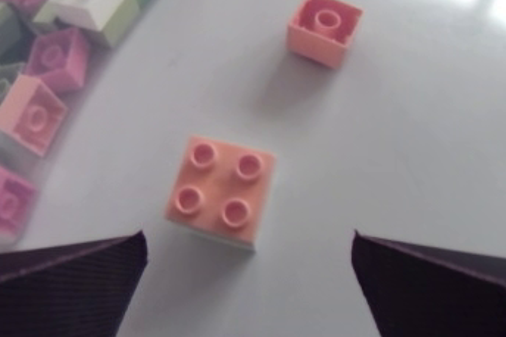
Keeping the orange-on-white four-stud duplo brick at pixel (222, 192) visible while masking the small orange brick at pixel (322, 28), from which side of the image should a card slide in: left or right?
Right.
Which of the orange-on-white four-stud duplo brick at pixel (222, 192) or the small orange brick at pixel (322, 28) survives longer if the picture is cropped downward from its top?
The orange-on-white four-stud duplo brick.
If the camera were pointing due north, would the small orange brick at pixel (322, 28) be west or east of the orange-on-white four-stud duplo brick at pixel (222, 192)?
East.
